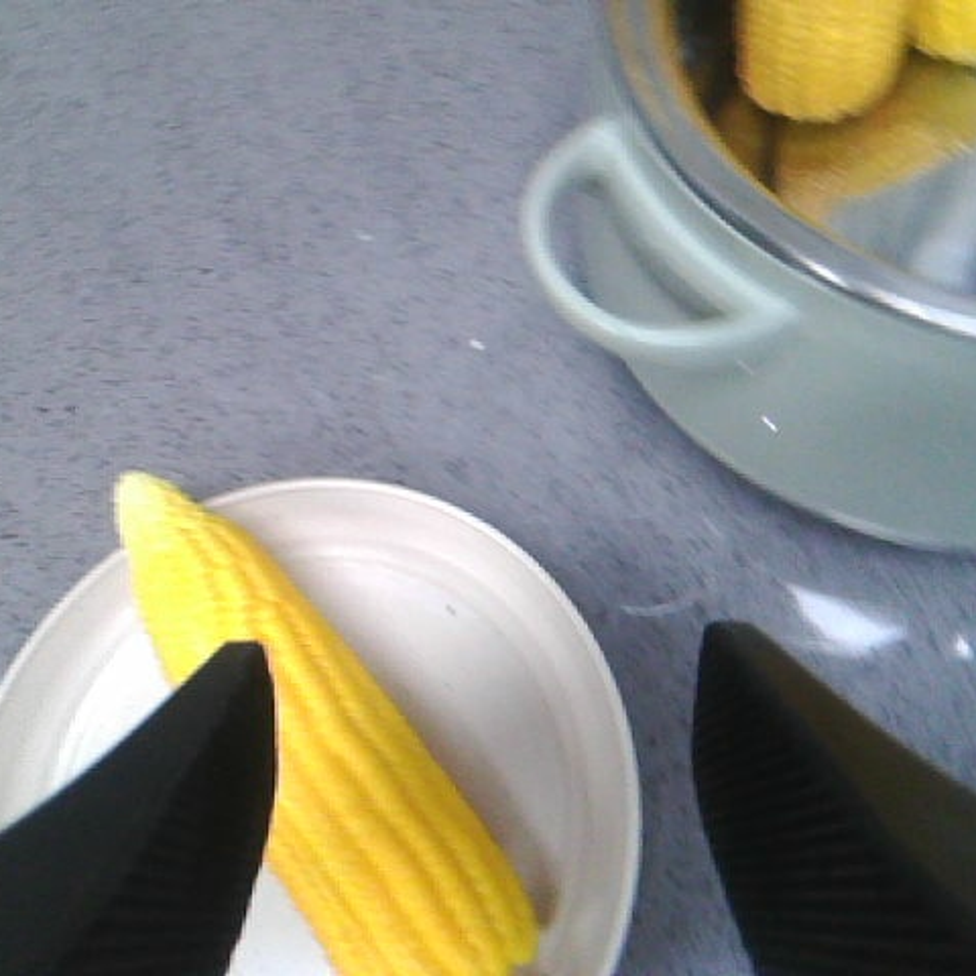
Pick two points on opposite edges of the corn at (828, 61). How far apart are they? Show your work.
Real size ≈ 4.8 cm
Endpoints: (739, 61), (899, 61)
Apparent size = 899 − 739 = 160 px
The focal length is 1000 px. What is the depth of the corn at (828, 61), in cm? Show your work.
Depth = focal length × real size ÷ apparent size = 1000 × 4.8 ÷ 160 = 30.0 cm
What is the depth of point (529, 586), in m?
0.31
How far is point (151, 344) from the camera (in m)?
0.39
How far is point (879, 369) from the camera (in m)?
0.23
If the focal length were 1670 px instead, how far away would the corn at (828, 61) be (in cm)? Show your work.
Depth = focal length × real size ÷ apparent size = 1670 × 4.8 ÷ 160 = 50.1 cm
